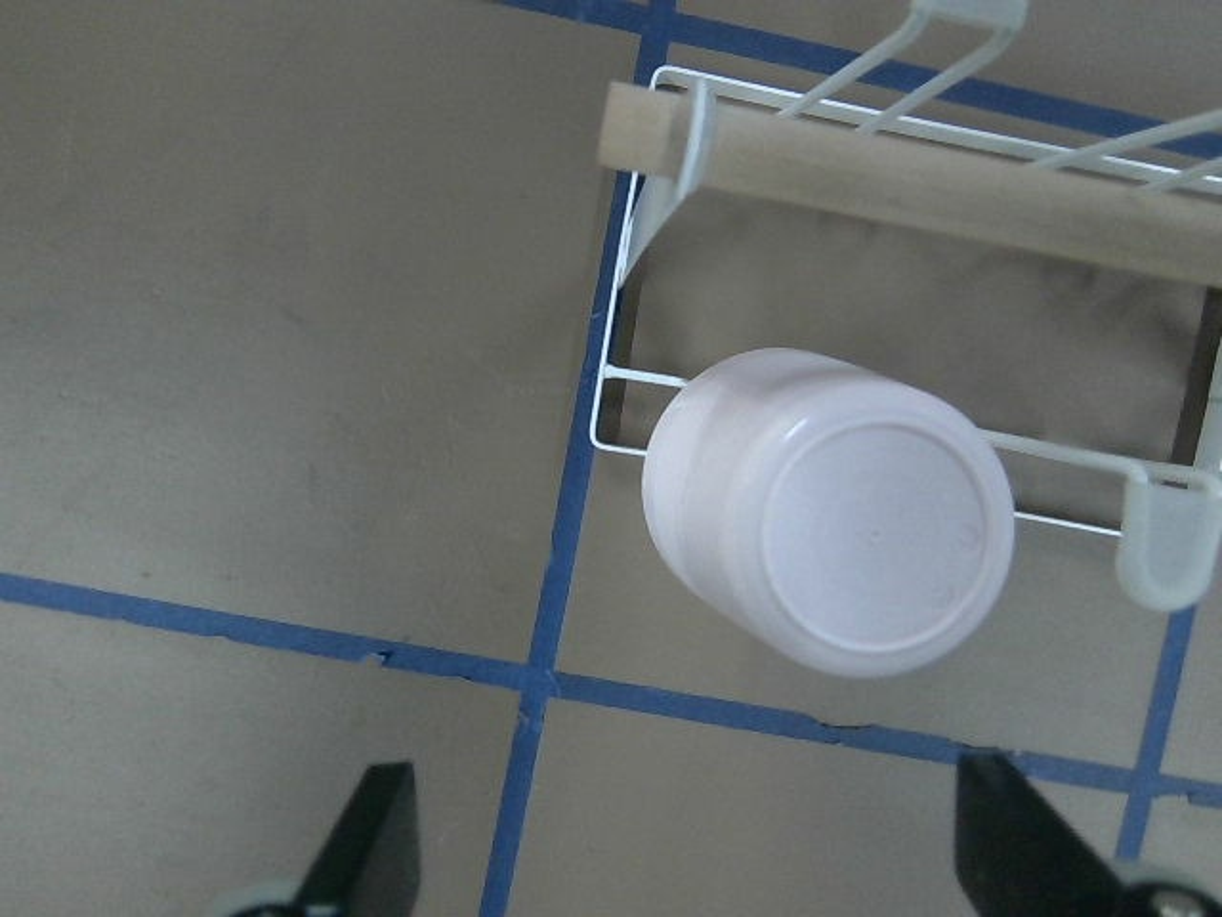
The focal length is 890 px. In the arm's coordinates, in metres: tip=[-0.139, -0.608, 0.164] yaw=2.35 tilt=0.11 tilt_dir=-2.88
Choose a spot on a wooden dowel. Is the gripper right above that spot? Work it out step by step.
Wooden dowel: at (795, 161)
Going straight down, the gripper lands at: (625, 607)
Error right in the image ≈ 0.018 m
Error up in the image ≈ 0.105 m
Image right, in the arm's axes = (cos(yaw), sin(yaw)) = (cos(2.35), sin(2.35)) = (-0.703, 0.711)
Image up, in the arm's axes = (-sin(yaw), cos(yaw)) = (-0.711, -0.703)
Move = error right × image right + error up × image up = 0.018 × (-0.703, 0.711) + 0.105 × (-0.711, -0.703) = (-0.087, -0.061) m
Goal = tip + move = (-0.139, -0.608) + (-0.087, -0.061) = (-0.226, -0.669) m
Distance to move = √((-0.087)² + (-0.061)²) = 0.106 m
Lined up (within 0.02 m)? 0.106 ≥ 0.02, so no
